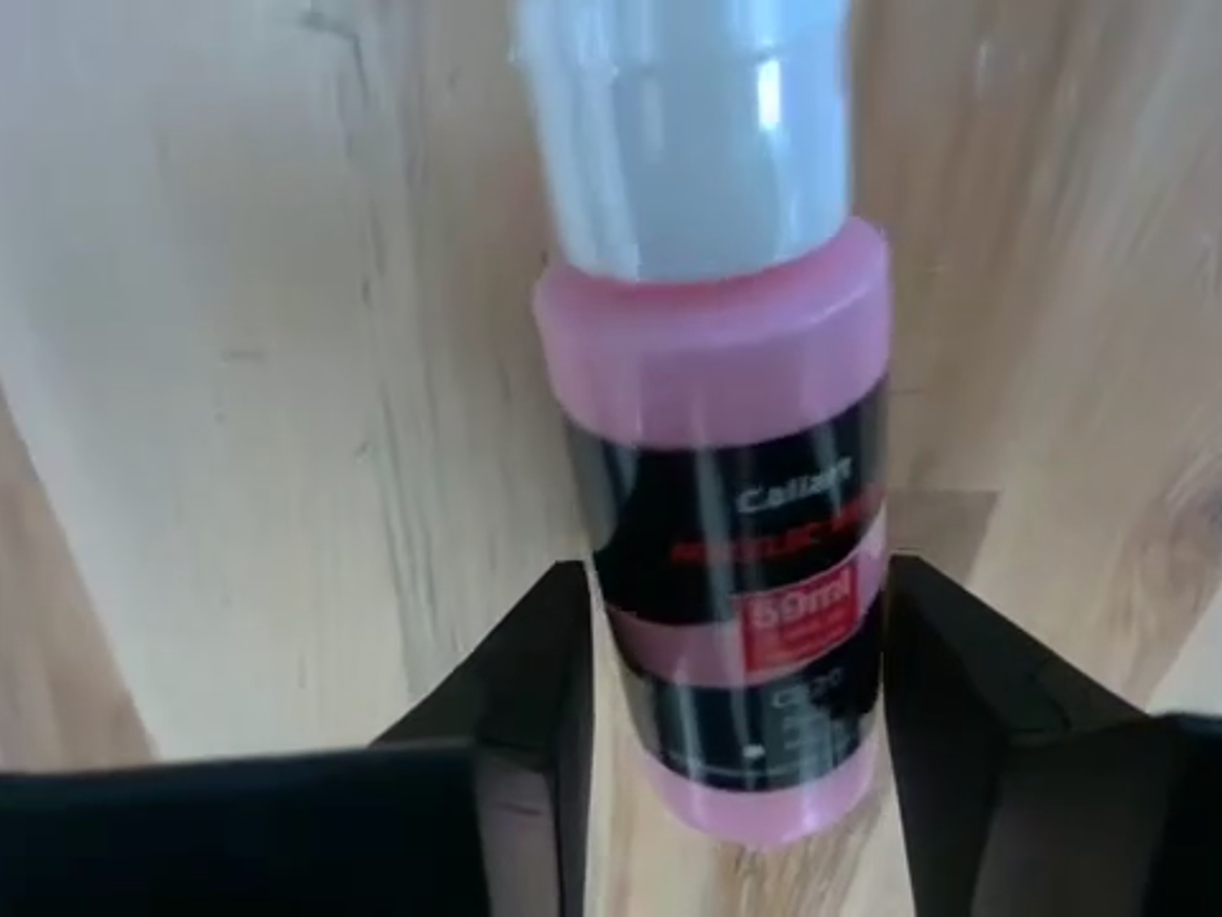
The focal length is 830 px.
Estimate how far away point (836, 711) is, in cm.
9.2
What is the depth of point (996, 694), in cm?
6.7
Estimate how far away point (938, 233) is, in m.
0.10
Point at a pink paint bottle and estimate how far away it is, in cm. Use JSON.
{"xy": [714, 301], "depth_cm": 6.8}
